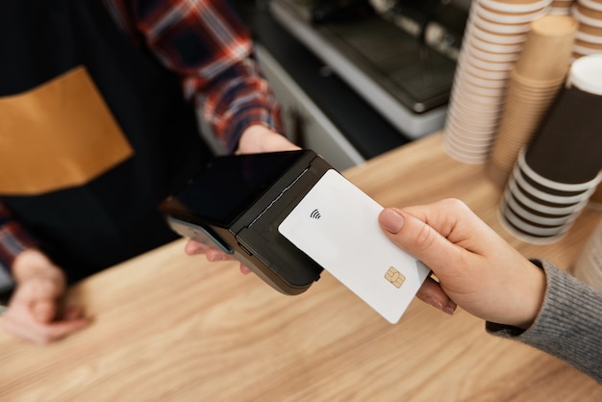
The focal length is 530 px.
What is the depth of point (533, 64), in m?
0.343
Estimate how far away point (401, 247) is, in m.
0.287
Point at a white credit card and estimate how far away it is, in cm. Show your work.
Position in the image: (355, 244)
Endpoints: (307, 194), (409, 304)
Apparent size = √((409 − 307)² + (304 − 194)²) = 150 px
Physical size ≈ 8.0 cm
Distance from the camera = focal length × physical size ÷ apparent size = 530 × 8.0 ÷ 150 = 28.3 cm
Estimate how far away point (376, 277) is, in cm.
27.8
